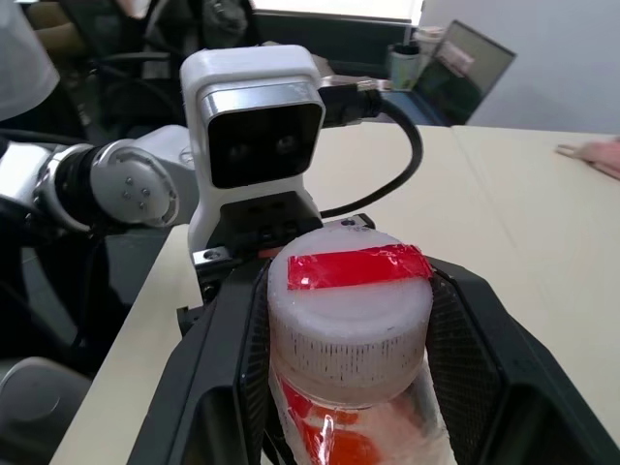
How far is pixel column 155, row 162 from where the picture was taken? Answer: 25.4 cm
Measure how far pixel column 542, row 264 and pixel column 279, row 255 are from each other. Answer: 40.8 cm
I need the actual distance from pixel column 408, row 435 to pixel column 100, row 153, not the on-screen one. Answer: 24.6 cm
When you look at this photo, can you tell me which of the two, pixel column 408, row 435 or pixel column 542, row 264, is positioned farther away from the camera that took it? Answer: pixel column 542, row 264
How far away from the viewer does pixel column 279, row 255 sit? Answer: 9.2 cm
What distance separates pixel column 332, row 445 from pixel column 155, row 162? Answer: 21.7 cm
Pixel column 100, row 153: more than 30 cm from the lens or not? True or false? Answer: false
